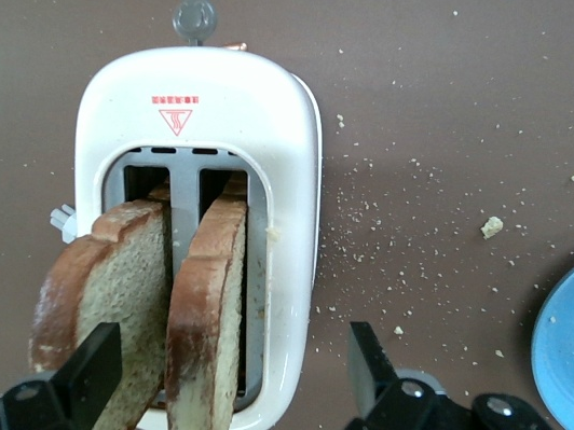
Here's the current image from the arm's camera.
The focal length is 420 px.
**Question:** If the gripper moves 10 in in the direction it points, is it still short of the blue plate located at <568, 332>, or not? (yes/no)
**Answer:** No.

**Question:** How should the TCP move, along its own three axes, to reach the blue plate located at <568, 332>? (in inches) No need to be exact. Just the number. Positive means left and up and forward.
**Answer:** [-10, -3, 7]

